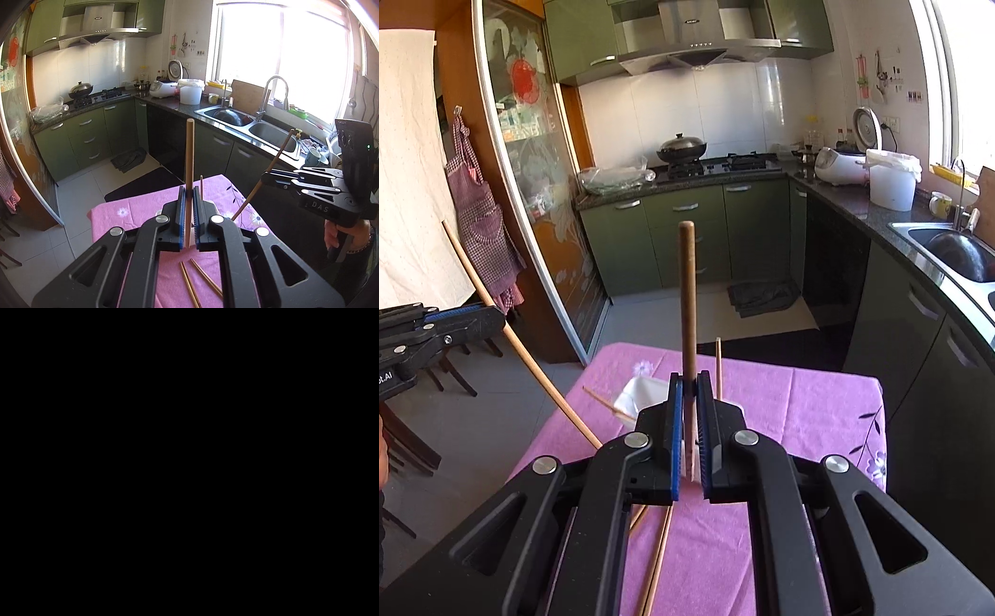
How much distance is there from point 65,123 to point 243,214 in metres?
1.640

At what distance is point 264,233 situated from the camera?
0.063 metres

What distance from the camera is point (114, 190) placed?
1.368 metres

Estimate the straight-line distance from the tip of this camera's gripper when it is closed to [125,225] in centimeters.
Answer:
40.6

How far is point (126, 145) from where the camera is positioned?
178.5 centimetres

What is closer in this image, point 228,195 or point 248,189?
point 228,195

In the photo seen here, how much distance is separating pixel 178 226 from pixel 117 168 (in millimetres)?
1806

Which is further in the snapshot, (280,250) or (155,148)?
(155,148)

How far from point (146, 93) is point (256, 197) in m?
1.594

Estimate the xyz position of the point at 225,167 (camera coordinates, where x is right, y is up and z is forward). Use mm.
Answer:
(260, -82, 980)

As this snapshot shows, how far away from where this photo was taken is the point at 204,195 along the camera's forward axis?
1.820 ft

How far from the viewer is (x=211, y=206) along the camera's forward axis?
0.321 feet

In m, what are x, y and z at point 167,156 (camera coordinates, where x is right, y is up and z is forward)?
(-0.213, -0.013, 1.511)

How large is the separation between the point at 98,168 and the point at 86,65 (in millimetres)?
1377

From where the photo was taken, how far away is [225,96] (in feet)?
4.246

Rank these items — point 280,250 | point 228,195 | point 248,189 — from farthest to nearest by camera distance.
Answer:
point 248,189 > point 228,195 > point 280,250

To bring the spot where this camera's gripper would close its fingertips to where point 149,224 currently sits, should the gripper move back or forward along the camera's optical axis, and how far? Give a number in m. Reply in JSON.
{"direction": "back", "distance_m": 0.058}

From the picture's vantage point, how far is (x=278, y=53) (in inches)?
33.99

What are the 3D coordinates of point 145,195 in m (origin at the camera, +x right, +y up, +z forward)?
(-0.161, -0.156, 0.530)

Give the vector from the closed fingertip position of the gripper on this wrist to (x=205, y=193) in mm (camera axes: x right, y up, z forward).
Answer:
(69, -117, 434)

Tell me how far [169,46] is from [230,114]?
134.8 cm

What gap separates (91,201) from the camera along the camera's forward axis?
3.937 feet

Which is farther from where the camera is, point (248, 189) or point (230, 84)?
point (230, 84)

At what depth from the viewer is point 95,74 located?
1.428 metres

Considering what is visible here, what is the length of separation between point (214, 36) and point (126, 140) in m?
1.636

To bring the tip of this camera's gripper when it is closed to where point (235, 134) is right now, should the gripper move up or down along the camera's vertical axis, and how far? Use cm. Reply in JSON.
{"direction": "up", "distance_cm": 15.7}

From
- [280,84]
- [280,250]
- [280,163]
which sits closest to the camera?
[280,250]
